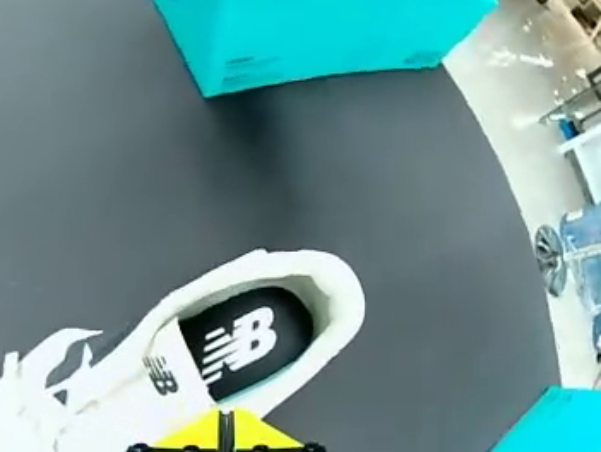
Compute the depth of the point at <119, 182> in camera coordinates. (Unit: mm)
I'd estimate 247 mm.
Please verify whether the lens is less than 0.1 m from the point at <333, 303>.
no
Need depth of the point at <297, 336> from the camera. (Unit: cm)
The point at <297, 336> sits about 21.3 cm away.
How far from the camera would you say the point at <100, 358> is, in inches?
5.7 in.
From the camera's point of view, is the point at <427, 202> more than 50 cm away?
no
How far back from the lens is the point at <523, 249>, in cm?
The camera is 38.3 cm from the point at <523, 249>.
